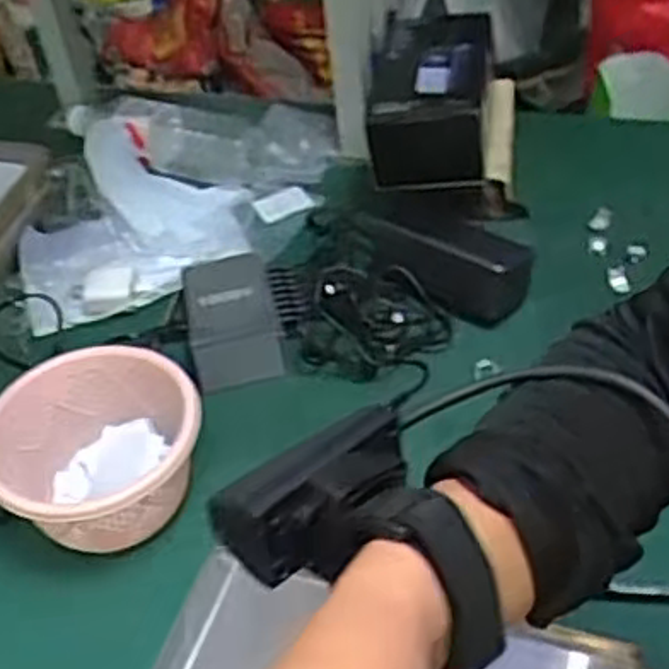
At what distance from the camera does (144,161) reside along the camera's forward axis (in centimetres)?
101.6

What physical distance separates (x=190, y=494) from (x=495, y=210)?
15.58 inches

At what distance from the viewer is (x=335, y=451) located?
1.117 ft

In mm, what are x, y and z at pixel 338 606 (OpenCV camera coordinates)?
(1, 76, 283)

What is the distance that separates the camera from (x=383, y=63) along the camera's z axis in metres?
0.993

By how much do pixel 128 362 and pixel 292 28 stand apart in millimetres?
1794

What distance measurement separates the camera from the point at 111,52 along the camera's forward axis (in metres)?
2.685

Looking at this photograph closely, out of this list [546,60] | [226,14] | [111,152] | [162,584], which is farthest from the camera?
[226,14]

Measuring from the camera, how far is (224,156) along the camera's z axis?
1.016 meters

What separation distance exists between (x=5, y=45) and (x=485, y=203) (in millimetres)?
1883

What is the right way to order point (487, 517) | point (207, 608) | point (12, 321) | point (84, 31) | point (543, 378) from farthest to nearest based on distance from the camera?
point (84, 31)
point (12, 321)
point (207, 608)
point (543, 378)
point (487, 517)

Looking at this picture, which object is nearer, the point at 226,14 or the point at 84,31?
the point at 226,14

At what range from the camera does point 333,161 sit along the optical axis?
1040 millimetres

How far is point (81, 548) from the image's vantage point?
2.266 feet

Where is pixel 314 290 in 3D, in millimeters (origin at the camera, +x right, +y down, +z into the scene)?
(-17, -37, 864)

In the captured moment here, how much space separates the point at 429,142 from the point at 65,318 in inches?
13.88

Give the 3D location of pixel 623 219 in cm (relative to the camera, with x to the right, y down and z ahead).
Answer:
(26.0, -10.4, 92.8)

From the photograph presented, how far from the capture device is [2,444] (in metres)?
0.710

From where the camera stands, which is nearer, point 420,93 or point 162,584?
point 162,584

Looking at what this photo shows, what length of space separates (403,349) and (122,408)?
8.96 inches

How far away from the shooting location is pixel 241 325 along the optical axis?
0.812 metres

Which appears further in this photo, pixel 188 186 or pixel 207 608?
pixel 188 186

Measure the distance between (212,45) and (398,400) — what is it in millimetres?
1749
